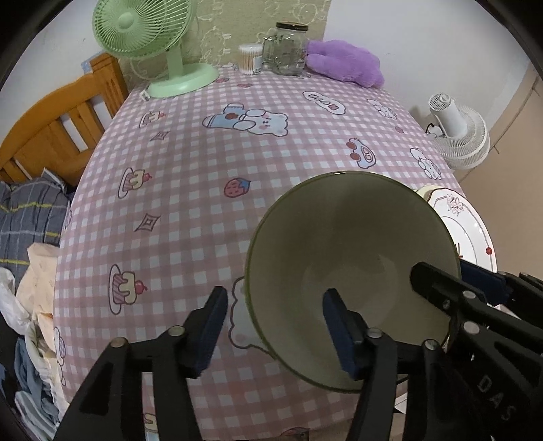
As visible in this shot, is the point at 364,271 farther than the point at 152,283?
No

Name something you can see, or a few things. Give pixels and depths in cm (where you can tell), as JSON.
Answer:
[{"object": "green fan", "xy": [146, 34]}, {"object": "glass jar", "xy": [288, 47]}, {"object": "purple plush toy", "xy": [345, 64], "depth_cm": 36.3}, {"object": "cotton-swab tub", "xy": [249, 57]}]

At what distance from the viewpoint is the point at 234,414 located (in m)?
0.136

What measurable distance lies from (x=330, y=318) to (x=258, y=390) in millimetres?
123

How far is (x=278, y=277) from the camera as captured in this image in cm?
11.6

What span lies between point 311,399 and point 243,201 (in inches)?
8.54

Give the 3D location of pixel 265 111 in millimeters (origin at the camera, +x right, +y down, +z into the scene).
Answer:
(-14, -211, 305)

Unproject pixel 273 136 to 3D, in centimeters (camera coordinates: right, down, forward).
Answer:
(0.0, -14.5, 27.7)

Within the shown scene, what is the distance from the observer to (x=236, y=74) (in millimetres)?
375

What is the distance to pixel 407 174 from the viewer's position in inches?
10.97

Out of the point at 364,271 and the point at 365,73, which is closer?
the point at 364,271

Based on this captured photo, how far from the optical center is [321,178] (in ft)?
0.397

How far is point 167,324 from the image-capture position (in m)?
0.167

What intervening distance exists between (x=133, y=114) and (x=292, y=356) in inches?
18.36

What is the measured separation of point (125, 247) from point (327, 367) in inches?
8.91

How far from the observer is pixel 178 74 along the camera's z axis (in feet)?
1.070

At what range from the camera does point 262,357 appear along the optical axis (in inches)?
6.46

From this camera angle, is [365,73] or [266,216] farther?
[365,73]
